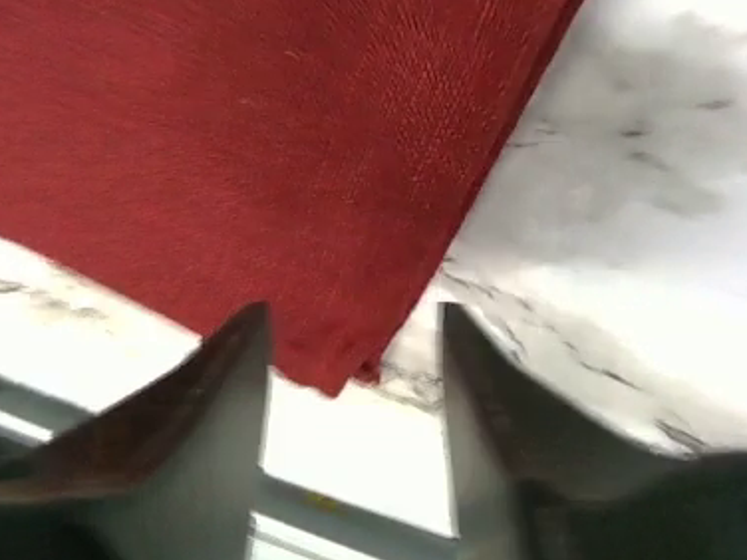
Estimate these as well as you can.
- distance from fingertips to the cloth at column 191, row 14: 0.064 m
